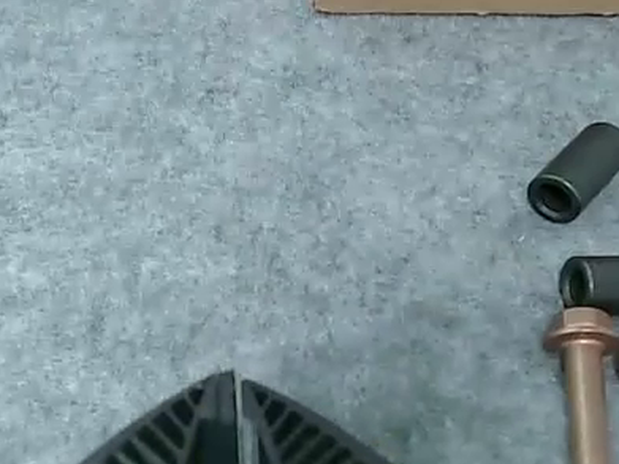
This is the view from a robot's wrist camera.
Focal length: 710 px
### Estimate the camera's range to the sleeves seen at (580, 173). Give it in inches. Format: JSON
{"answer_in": 8.9}

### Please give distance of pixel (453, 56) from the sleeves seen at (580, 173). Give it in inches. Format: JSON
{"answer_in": 3.0}

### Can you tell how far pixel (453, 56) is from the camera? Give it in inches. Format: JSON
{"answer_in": 10.9}

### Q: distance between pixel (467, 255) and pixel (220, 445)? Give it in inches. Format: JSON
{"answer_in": 5.3}

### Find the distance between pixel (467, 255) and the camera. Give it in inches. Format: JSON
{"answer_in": 8.9}

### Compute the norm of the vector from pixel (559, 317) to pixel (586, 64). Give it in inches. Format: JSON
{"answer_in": 4.8}

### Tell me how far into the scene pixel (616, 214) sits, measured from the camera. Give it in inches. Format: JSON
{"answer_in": 9.5}

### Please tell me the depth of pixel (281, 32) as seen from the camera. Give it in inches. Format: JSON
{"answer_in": 10.8}

